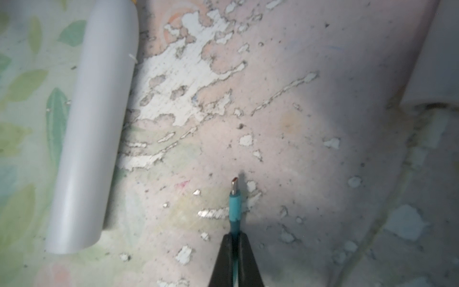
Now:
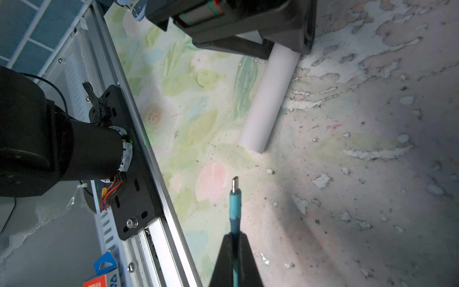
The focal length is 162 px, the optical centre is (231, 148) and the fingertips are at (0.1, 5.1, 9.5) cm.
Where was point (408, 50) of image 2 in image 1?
[237, 78]
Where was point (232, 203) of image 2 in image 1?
out of view
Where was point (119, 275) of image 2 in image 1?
out of view
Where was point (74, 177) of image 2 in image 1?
out of view
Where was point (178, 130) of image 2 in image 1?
out of view
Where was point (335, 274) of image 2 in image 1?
out of view
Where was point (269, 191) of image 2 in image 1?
[130, 283]
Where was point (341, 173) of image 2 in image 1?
[202, 240]
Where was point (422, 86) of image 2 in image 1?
[256, 122]
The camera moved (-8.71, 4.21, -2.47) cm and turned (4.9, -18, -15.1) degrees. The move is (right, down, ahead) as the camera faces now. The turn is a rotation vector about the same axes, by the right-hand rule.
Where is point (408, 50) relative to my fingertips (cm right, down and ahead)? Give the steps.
Match in image 1: (237, 78)
Lens distortion: small
Corrected for the turn = (237, 78) rotated by (-4.9, 18, 15.1) degrees = (306, 100)
Disparity in x = 306 - 408 = -102 px
Pixels from centre = 306 - 231 = 75 px
Depth = (focal length × move right - pixels from centre × move ahead) / disparity = (162 × (-8.71) - 75 × (-2.47)) / (-102) = (-1411.02 - (-185.25)) / (-102) = -1225.77 / (-102) = 12.0 cm
Right of the camera ≈ 13.2 cm
Down from the camera ≈ -6.8 cm
Offset = (right, down, depth) - fingertips = (13.2, -6.8, 12.0) - (0.1, 5.1, 9.5) = (13.1, -11.9, 2.5) cm
Is that point where the fingertips would close? no
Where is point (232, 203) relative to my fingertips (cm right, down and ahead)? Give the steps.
Match in image 1: out of view, so can't triangulate
Depth by eye ≈ 9.1 cm
Right of the camera ≈ 0.0 cm
Down from the camera ≈ 2.9 cm
Offset = (right, down, depth) - fingertips = (0.0, 2.9, 9.1) - (0.1, 5.1, 9.5) = (-0.1, -2.2, -0.4) cm
Is that point where the fingertips would close? no
